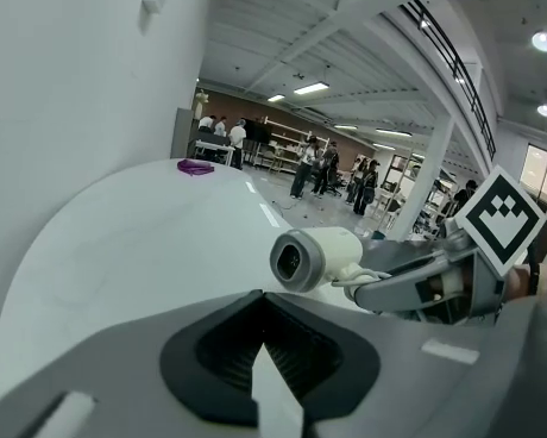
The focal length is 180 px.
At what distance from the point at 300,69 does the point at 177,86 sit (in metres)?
3.203

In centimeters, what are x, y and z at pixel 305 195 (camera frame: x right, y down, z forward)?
(88.6, -64.5, 496.3)

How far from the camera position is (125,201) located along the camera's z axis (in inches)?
13.36

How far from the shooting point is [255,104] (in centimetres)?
476.1

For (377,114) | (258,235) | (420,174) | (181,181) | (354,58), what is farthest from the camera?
(377,114)

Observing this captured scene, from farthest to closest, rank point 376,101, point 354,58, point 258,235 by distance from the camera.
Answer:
1. point 376,101
2. point 354,58
3. point 258,235

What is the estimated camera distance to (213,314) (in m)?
0.071

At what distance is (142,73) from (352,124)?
18.855ft

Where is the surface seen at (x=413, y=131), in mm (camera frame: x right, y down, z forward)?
(3711, -2207, 3765)

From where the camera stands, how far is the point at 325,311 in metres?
0.078

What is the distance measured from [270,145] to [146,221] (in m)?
5.514

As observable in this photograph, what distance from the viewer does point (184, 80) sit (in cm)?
113.6

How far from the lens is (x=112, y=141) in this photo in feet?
1.289

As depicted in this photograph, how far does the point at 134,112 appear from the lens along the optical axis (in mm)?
488

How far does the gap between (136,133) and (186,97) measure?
48.20 inches

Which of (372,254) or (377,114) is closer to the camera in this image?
(372,254)

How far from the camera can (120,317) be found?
15.1cm

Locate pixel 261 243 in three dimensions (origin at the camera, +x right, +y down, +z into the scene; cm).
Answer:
(-2.7, 5.3, 38.7)

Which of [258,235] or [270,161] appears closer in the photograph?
[258,235]

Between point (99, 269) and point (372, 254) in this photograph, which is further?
point (372, 254)

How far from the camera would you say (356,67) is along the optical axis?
91.44 inches

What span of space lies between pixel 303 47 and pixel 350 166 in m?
4.165

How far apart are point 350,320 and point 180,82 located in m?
1.574
